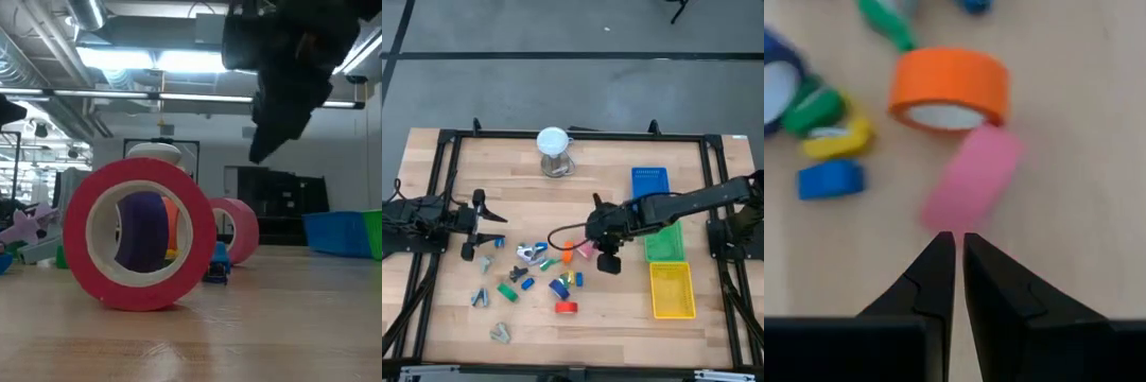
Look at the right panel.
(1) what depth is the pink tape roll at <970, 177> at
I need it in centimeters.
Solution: I'd estimate 14.9 cm.
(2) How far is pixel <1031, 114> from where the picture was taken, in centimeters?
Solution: Estimated at 21.6 cm.
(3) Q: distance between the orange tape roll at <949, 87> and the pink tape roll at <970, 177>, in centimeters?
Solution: Around 4.3 cm.
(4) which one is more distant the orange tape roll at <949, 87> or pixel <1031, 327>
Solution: It would be the orange tape roll at <949, 87>.
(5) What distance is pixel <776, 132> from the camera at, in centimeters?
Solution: It's about 21.7 cm away.
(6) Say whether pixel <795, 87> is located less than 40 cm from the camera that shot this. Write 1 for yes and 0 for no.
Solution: 1
